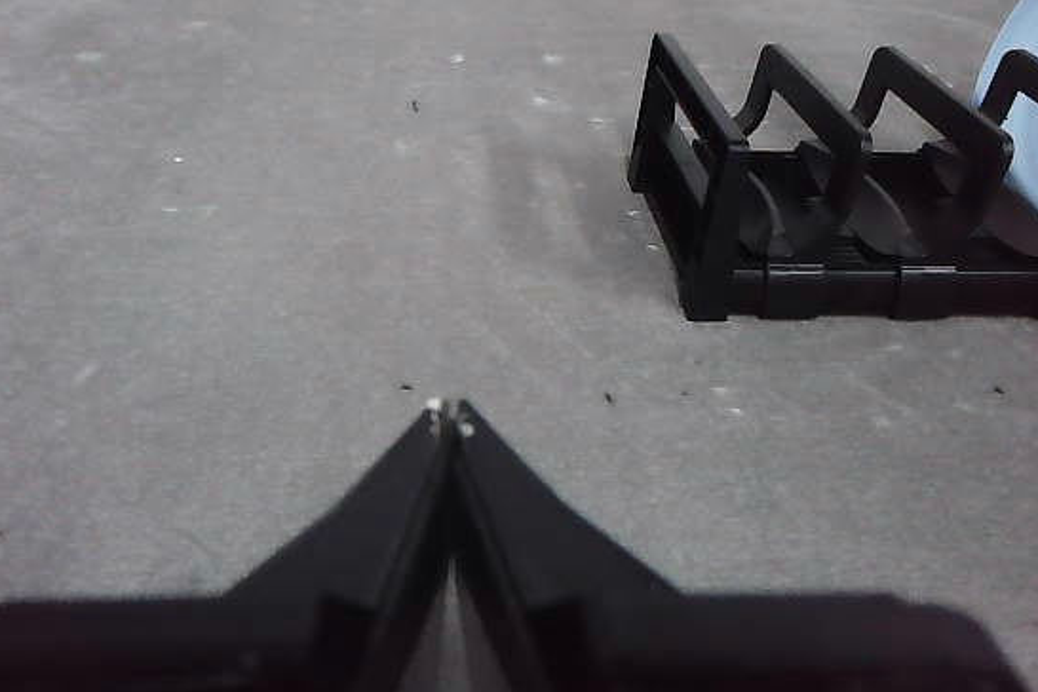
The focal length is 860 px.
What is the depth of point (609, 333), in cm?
34.5
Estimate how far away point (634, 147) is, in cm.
45.1
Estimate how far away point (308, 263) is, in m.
0.38
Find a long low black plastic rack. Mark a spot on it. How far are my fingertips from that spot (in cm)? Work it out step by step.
Where the fingertips would meet: at (449, 430), depth: about 13.3 cm
Long low black plastic rack: at (835, 225), depth: about 34.5 cm
Forward = object depth - fingertip depth = 34.5 - 13.3 = 21.2 cm
Right of the fingertips: about 15.3 cm
Down from the fingertips: about -3.9 cm
Total distance = sqrt(forward^2 + right^2 + down^2) = sqrt(21.2^2 + 15.3^2 + (-3.9)^2) = 26.4 cm
